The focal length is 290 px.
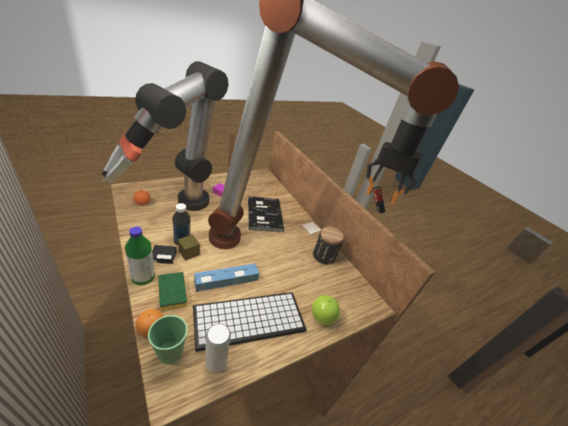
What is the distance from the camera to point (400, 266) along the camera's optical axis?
89.1 centimetres

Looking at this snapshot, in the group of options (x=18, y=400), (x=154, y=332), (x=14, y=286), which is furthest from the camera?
(x=14, y=286)

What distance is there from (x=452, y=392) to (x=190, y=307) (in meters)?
1.75

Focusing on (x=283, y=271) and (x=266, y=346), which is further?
(x=283, y=271)

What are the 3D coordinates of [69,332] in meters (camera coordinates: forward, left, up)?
(1.278, 0.976, -0.543)

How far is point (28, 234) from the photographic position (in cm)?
99.8

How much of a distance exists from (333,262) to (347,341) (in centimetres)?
39.2

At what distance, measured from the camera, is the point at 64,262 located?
6.248 feet

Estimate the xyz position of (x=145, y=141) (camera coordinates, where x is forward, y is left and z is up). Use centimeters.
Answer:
(81.4, 39.6, 20.4)

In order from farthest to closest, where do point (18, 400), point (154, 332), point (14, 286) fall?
point (14, 286), point (18, 400), point (154, 332)

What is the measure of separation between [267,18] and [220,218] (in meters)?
0.57

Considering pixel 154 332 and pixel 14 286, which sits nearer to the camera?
pixel 154 332

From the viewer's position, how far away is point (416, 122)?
0.61 metres

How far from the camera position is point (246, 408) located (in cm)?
143.9

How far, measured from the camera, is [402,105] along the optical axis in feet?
7.56

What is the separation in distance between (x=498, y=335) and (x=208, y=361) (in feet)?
5.13

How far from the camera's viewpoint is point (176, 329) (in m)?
0.69

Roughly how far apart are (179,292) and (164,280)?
6.2 cm

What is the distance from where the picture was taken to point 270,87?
679mm

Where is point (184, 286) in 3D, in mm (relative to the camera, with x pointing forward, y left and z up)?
(820, 288, -214)

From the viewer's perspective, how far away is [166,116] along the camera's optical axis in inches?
30.67

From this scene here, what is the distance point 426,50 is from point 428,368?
215.4cm

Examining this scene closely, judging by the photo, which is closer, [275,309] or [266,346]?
[266,346]
